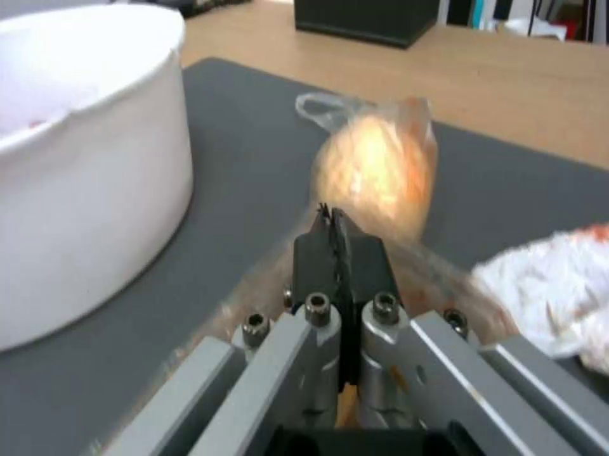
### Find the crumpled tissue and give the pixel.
(559, 297)

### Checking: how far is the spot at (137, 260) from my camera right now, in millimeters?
approx. 197 millimetres

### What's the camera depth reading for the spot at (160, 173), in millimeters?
approx. 193 millimetres

